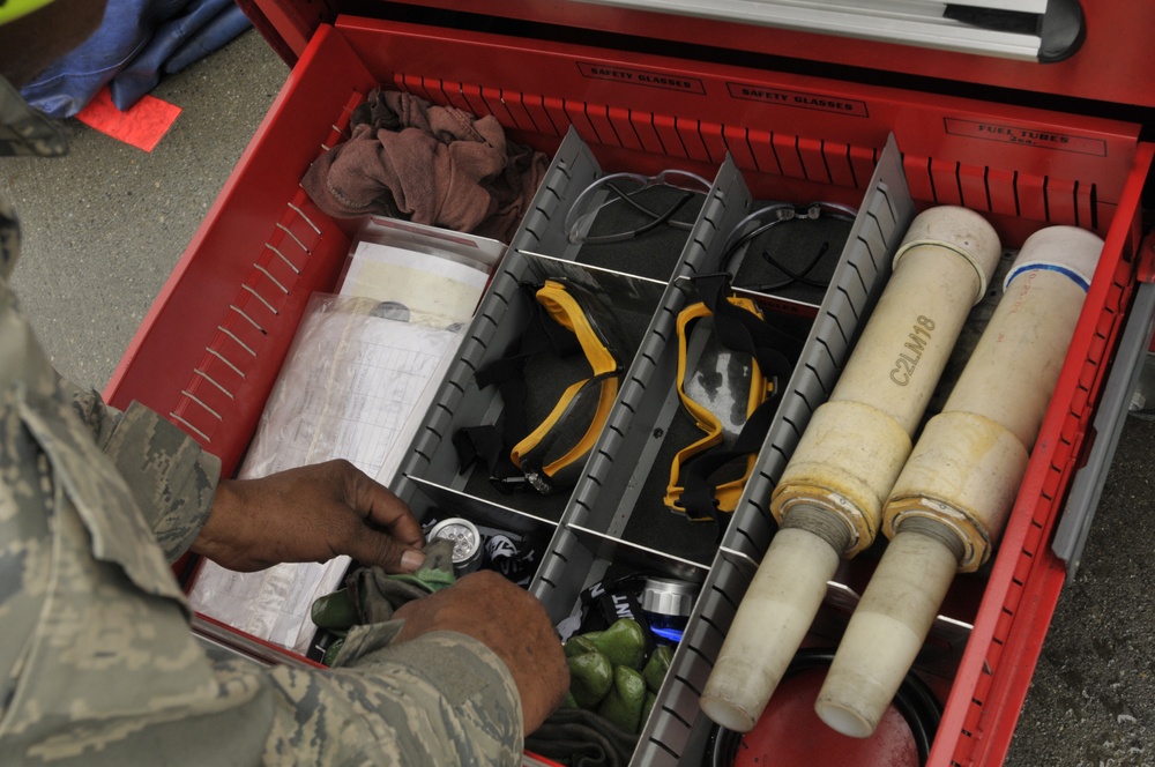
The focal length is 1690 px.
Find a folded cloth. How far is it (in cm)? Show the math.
Location: (426, 168)
Opposite edges: (318, 158), (539, 179)
Apparent size = √((539 − 318)² + (179 − 158)²) = 222 px
Real size ≈ 17.7 cm
Depth = focal length × real size ÷ apparent size = 1690 × 17.7 ÷ 222 = 134.7 cm
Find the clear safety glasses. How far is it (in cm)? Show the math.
Location: (634, 206)
Opposite edges: (565, 223), (709, 187)
Apparent size = √((709 − 565)² + (223 − 187)²) = 148 px
Real size ≈ 11.8 cm
Depth = focal length × real size ÷ apparent size = 1690 × 11.8 ÷ 148 = 134.7 cm
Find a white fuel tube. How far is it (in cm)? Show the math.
Location: (854, 455)
Opposite edges: (720, 723), (969, 210)
Apparent size = √((969 − 720)² + (723 − 210)²) = 570 px
Real size ≈ 36.1 cm
Depth = focal length × real size ÷ apparent size = 1690 × 36.1 ÷ 570 = 107.0 cm
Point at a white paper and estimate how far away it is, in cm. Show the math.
Location: (325, 422)
Opposite edges: (245, 630), (384, 321)
Apparent size = √((384 − 245)² + (630 − 321)²) = 339 px
Real size ≈ 27.2 cm
Depth = focal length × real size ÷ apparent size = 1690 × 27.2 ÷ 339 = 135.6 cm
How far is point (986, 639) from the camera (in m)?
0.972
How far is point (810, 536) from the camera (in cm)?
104.8
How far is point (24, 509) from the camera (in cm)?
77.8
